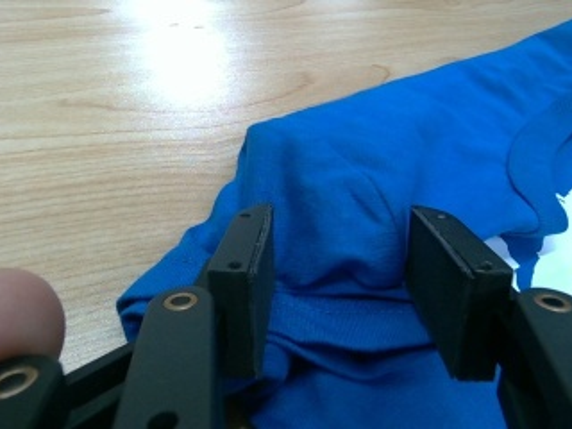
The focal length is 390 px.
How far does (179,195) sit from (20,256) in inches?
1.79

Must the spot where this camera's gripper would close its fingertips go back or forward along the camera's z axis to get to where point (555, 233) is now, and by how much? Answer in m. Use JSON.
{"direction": "forward", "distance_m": 0.020}

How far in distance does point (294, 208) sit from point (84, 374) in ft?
0.20

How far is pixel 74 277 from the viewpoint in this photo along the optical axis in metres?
0.11

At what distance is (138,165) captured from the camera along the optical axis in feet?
0.43

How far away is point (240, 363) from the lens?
70mm

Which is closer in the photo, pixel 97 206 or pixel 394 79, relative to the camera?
pixel 97 206

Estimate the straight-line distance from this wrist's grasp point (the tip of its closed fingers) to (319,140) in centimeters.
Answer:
3.0

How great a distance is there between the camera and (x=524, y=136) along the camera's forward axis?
0.525 feet

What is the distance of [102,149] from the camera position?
0.435ft

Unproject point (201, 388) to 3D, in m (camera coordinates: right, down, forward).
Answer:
(-0.010, 0.022, 0.048)

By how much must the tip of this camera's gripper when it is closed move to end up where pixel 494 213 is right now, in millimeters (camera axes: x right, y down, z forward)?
(53, -8, 11)

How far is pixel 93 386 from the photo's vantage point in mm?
62

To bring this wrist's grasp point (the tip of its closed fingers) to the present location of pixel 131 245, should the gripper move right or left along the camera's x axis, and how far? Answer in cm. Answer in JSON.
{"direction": "left", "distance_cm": 6.1}

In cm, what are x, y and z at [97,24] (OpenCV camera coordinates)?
(-8.1, -8.2, 17.0)

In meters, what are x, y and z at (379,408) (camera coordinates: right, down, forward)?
(0.021, 0.043, 0.085)

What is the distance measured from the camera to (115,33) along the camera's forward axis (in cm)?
16.8

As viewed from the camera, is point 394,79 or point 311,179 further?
point 394,79

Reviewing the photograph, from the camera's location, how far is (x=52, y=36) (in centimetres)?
16.1

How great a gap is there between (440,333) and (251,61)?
0.14 meters

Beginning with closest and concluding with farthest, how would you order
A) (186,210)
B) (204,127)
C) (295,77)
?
(186,210), (204,127), (295,77)

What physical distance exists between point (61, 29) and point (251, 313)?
0.521ft

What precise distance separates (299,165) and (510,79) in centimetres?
13.2

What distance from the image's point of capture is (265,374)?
0.09 m

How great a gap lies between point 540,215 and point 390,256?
74mm

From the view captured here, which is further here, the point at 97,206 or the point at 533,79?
the point at 533,79

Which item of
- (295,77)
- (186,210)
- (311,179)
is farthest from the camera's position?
(295,77)
